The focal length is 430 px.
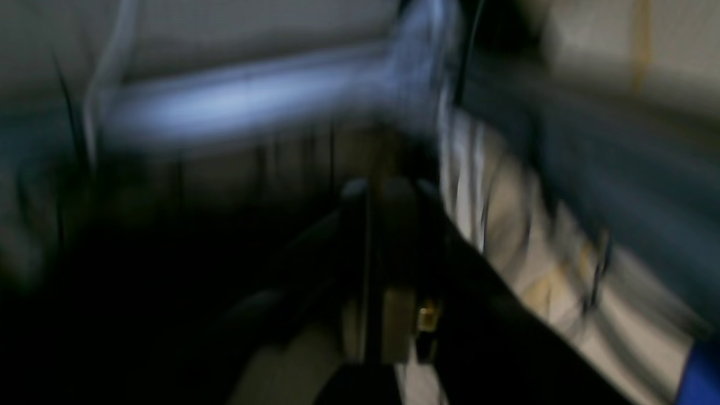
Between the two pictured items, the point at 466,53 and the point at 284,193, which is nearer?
the point at 466,53

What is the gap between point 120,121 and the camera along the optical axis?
59.3cm

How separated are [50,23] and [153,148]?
0.186 m

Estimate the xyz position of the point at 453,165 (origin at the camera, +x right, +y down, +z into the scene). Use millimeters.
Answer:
(138, -53, 627)

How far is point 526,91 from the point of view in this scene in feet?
0.917

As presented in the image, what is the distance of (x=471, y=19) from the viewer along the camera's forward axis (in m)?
0.388

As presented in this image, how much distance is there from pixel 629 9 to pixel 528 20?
0.364 metres

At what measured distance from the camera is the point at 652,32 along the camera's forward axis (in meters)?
0.629

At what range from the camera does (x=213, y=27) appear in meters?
0.578

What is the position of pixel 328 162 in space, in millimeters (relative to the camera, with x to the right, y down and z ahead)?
(-44, -56, 626)

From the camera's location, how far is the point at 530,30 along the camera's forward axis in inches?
14.67

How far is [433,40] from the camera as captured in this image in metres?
0.551

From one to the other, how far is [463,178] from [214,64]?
378mm

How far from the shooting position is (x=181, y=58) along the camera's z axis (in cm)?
58.9

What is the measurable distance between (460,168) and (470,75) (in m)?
0.281

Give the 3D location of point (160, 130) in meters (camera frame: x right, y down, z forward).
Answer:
(-0.266, -0.094, 0.599)

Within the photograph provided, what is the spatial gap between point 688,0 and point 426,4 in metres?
0.409

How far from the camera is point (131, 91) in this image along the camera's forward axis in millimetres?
589

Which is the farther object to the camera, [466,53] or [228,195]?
[228,195]

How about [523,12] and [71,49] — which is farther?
[71,49]

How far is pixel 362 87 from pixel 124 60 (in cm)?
30.9
